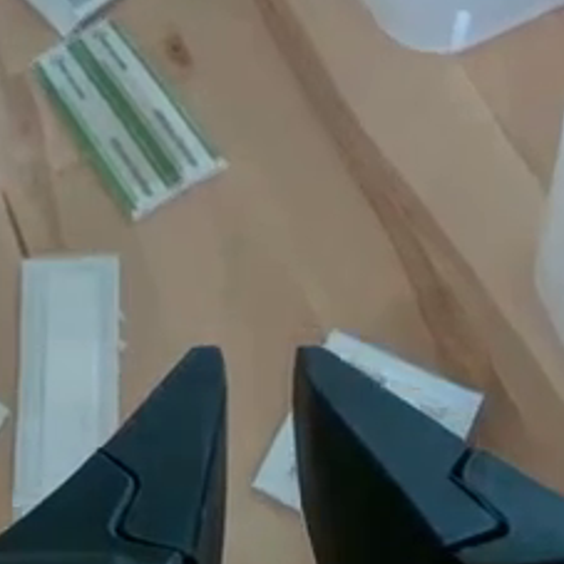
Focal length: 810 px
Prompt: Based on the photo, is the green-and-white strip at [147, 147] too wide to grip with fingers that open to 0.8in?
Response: Yes

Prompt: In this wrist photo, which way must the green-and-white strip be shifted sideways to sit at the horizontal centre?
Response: Right

